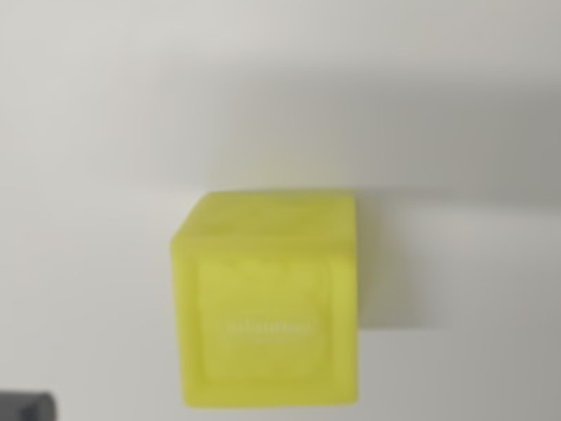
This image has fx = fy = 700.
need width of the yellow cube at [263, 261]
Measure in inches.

2.1 in

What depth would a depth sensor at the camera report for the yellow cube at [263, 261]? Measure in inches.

7.9 in

